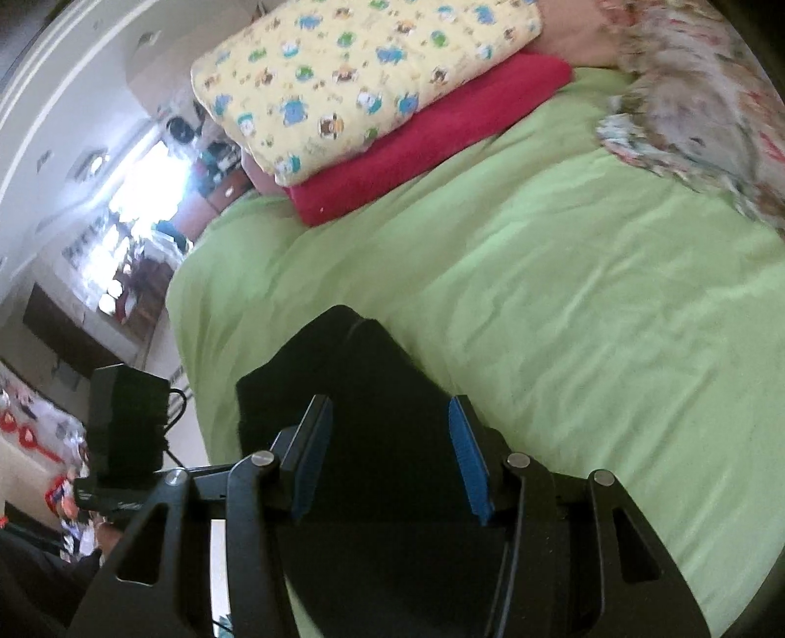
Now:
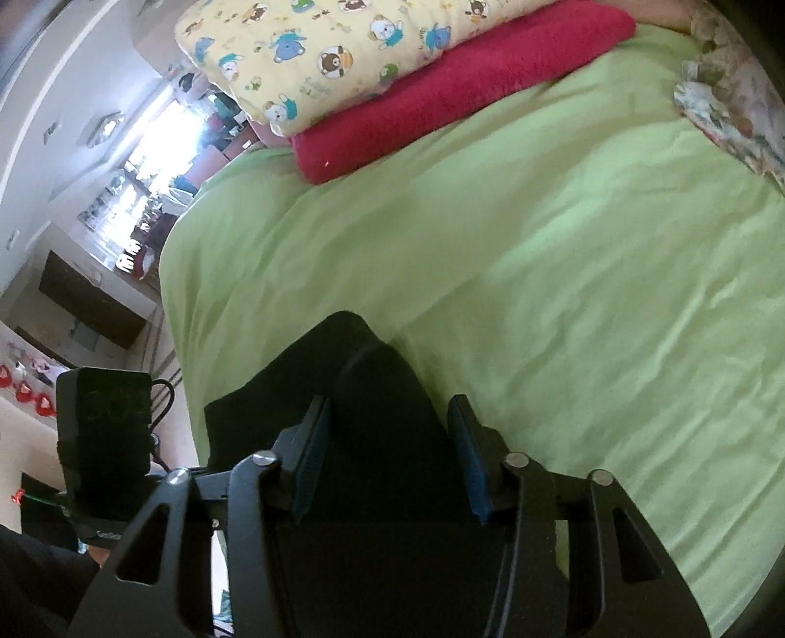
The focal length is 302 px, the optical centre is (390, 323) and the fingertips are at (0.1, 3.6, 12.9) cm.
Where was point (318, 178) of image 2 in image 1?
[314, 221]
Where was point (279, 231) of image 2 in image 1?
[284, 262]
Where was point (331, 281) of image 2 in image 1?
[333, 295]
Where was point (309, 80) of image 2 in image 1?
[310, 141]
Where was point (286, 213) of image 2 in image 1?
[289, 248]
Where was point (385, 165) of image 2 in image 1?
[369, 210]
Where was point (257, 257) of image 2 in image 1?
[266, 283]
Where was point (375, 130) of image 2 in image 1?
[360, 182]
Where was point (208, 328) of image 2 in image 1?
[222, 343]
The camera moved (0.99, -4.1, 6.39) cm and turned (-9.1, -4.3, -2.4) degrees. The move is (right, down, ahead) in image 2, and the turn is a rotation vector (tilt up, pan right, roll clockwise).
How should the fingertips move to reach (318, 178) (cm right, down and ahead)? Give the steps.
In image 1: (314, 221)
Lens distortion: too large to triangulate
Depth ≈ 27.5 cm
Right of the camera ≈ -7.3 cm
Down from the camera ≈ -14.7 cm
From the fingertips = (right, down, depth) − fingertips = (-7.3, -14.7, 27.5) − (0.1, 3.6, 12.9) = (-7.4, -18.3, 14.6) cm
Between the fingers? no
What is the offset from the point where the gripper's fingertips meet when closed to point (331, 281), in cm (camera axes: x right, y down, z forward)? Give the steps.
In image 1: (333, 295)
Lens distortion: small
With the camera's turn undone = (333, 295) rotated by (9.1, 4.3, 2.4) degrees = (357, 244)
Shift in y = 244 − 281 = -37 px
Pixels from centre = 244 − 323 = -79 px
Depth = (focal length × move down − pixels from centre × move ahead) ÷ shift = (302 × (-4.1) − (-79) × 6.39) ÷ (-37) = (-1238.2 − (-504.81)) ÷ (-37) = -733.39 ÷ (-37) = 19.8 cm
Right of the camera = (x − centre x) × depth ÷ focal length = (331 − 390) × 19.8 ÷ 302 = -3.9 cm
Down from the camera = (y − centre y) × depth ÷ focal length = (281 − 323) × 19.8 ÷ 302 = -2.8 cm
From the fingertips = (right, down, depth) − fingertips = (-3.9, -2.8, 19.8) − (0.1, 3.6, 12.9) = (-4.0, -6.4, 6.9) cm
Between the fingers? no
